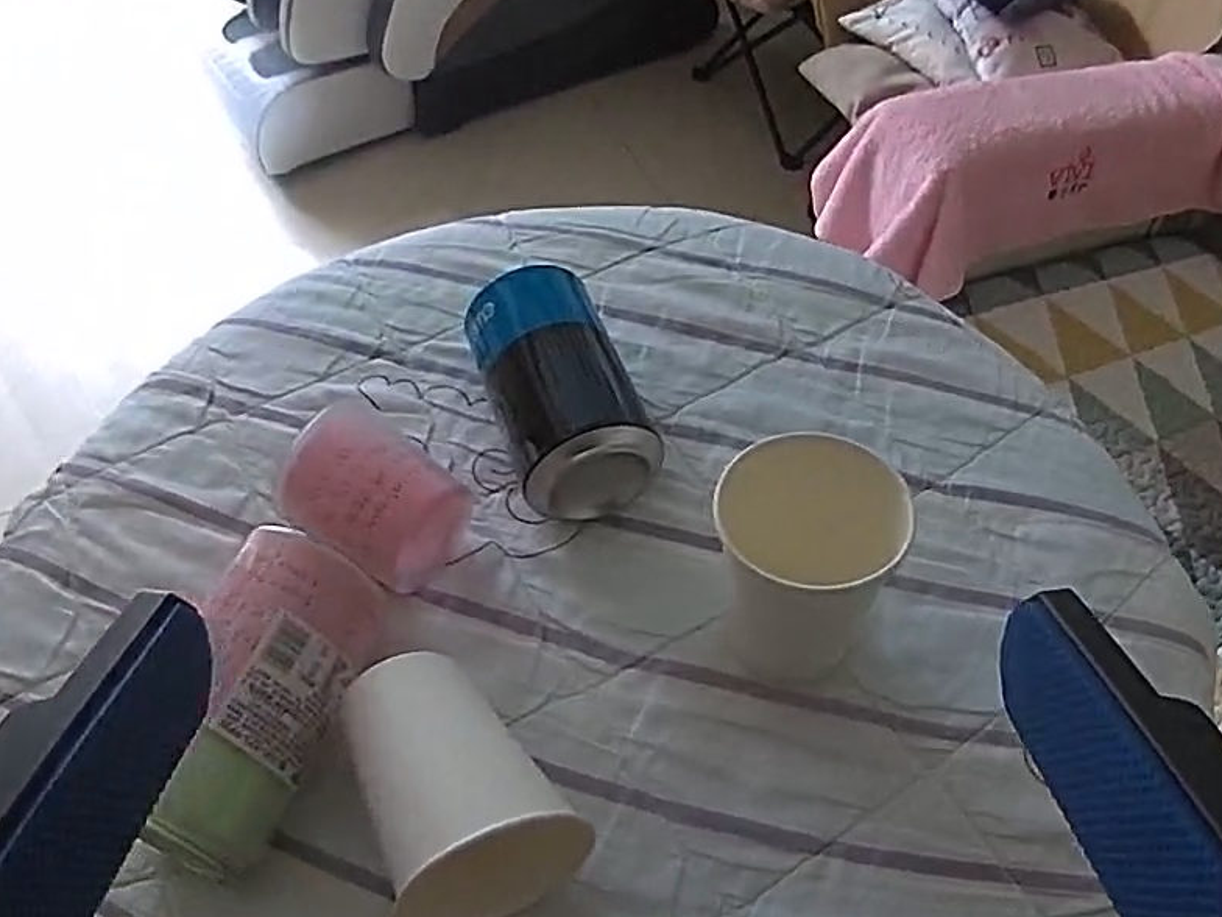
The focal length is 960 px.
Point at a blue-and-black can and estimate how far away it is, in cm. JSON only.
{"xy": [565, 395], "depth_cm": 41.9}
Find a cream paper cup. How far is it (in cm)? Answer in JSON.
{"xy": [809, 560], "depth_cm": 33.1}
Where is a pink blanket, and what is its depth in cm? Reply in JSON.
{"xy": [1041, 167], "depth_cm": 99.5}
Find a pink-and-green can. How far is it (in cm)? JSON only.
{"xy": [253, 724], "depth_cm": 30.1}
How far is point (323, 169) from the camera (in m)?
1.933
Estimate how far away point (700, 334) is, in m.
0.526
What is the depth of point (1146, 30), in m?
1.328
